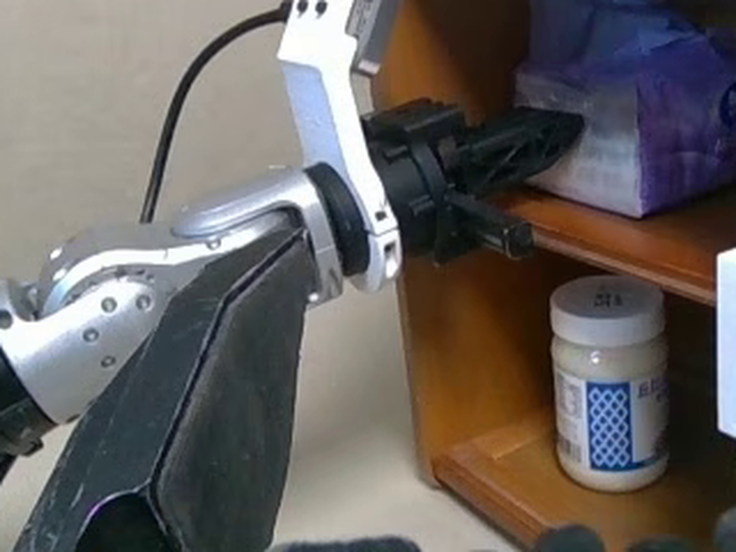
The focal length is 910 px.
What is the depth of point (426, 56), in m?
0.425
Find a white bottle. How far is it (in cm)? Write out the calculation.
Pixel: (610, 350)
Edge pixels: (554, 386), (664, 381)
Apparent size = sqrt((664 - 554)**2 + (386 - 381)**2) = 110 px
Real size ~ 5.0 cm
Depth = focal length * real size / apparent size = 910 * 5.0 / 110 = 41.4 cm
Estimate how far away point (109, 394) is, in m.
0.077
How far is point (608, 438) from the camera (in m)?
0.416
